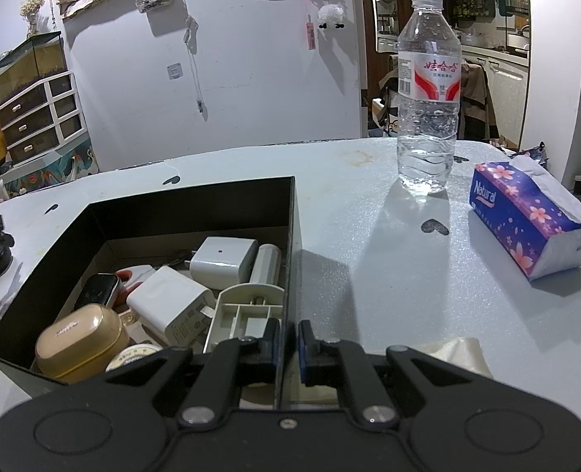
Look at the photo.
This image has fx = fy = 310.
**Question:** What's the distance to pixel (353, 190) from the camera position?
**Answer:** about 33.0 centimeters

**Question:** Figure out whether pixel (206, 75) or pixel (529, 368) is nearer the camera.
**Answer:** pixel (529, 368)

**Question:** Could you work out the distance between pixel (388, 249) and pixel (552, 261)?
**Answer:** about 14.4 centimeters

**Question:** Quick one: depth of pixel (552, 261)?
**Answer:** about 17.6 centimeters

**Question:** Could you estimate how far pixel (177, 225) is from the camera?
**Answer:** about 24.9 centimeters

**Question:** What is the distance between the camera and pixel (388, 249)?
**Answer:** about 24.7 centimeters

